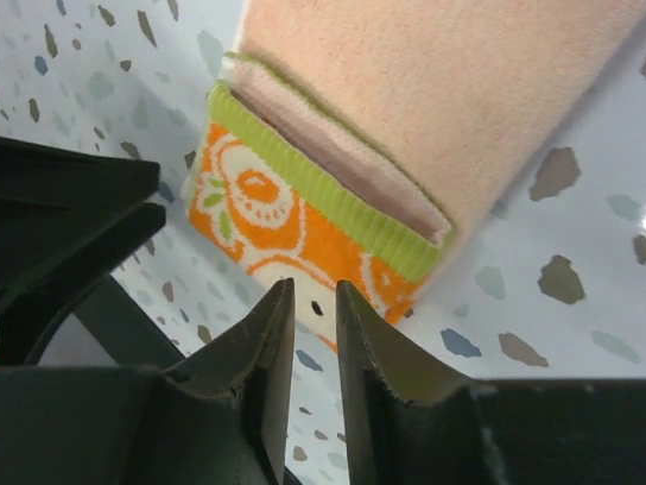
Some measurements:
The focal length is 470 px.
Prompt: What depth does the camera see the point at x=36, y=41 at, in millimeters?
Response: About 287 millimeters.

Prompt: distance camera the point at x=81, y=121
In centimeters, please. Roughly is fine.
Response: About 30 centimeters.

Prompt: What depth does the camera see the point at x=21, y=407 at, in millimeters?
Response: About 32 millimeters.

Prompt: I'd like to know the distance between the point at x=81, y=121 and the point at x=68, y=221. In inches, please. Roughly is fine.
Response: About 6 inches.

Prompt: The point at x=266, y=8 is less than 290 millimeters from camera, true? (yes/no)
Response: Yes.

